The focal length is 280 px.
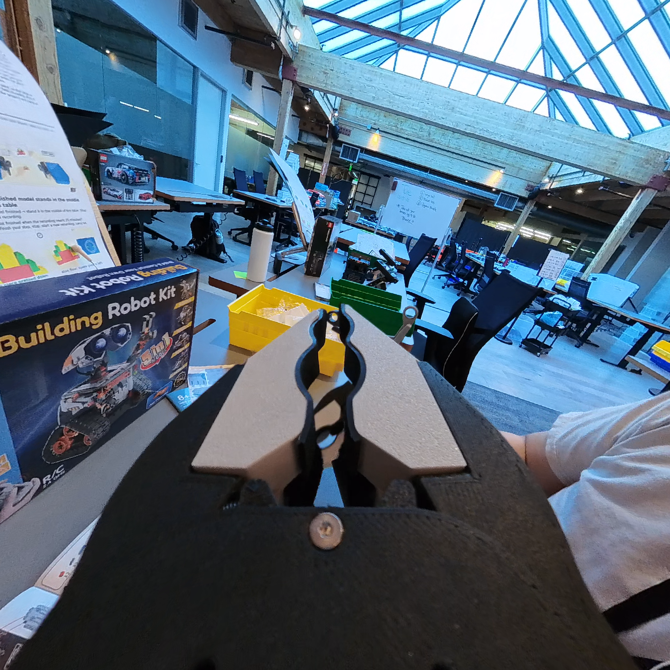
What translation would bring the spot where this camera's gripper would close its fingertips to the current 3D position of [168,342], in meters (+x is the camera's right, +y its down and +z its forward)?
(-0.255, 0.026, 0.278)

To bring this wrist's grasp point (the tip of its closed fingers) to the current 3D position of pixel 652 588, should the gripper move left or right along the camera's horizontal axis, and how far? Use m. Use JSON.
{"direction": "right", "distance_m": 0.286}

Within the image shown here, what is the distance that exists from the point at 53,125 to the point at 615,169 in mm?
7230

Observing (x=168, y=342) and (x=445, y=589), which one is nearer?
(x=445, y=589)

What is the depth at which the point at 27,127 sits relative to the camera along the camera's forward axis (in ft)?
1.135

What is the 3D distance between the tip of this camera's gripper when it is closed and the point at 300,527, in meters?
0.113

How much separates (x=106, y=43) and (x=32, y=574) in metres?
5.791

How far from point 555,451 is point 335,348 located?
41.9 centimetres

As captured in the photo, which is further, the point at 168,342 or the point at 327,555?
the point at 168,342

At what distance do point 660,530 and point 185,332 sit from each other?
2.040 ft

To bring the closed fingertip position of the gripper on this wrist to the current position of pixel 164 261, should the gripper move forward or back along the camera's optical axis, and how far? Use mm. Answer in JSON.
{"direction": "forward", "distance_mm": 272}

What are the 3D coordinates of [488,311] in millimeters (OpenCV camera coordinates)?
(782, -118, 1434)

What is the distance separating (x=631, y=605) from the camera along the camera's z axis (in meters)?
0.257

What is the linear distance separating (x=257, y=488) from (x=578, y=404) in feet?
11.667

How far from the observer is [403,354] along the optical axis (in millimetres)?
99

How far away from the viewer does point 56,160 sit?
377 millimetres

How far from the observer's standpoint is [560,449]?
415 mm

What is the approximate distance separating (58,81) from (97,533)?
3562 mm

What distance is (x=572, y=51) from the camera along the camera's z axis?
15.419ft

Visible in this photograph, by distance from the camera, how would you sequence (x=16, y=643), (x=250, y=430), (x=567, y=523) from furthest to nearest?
1. (x=567, y=523)
2. (x=16, y=643)
3. (x=250, y=430)

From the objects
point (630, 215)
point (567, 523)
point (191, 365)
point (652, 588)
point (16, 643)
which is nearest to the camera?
point (16, 643)

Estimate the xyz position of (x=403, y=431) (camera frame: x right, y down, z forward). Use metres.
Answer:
(0.018, 0.025, 0.072)

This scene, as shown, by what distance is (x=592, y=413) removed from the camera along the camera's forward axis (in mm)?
419

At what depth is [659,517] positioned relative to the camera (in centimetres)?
27.4

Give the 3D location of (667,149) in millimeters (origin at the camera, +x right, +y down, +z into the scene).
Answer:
(5445, -3038, 4605)

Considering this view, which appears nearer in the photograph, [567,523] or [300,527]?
[300,527]

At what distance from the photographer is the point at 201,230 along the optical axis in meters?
3.278
